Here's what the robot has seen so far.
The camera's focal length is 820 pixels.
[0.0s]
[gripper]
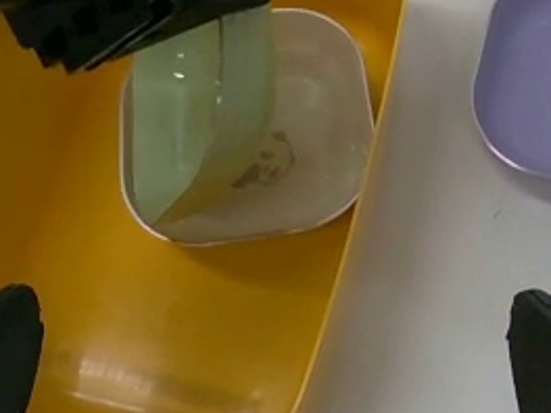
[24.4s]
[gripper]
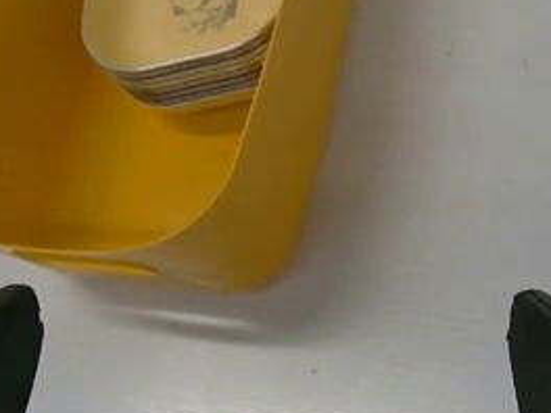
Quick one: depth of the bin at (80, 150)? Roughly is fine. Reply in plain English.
That's 0.57m.
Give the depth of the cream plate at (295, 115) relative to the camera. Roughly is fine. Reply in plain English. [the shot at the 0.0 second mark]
About 0.49m from the camera.
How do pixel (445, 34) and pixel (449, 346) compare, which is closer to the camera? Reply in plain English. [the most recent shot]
Closer: pixel (449, 346)
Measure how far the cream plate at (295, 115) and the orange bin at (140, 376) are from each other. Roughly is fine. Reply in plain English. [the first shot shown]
About 0.17m apart.
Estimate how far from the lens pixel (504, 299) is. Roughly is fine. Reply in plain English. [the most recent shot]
Looks like 0.42m.
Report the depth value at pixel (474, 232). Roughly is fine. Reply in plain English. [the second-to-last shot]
About 0.46m from the camera.
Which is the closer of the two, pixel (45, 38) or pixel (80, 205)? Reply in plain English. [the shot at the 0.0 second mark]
Pixel (45, 38) is nearer the lens.
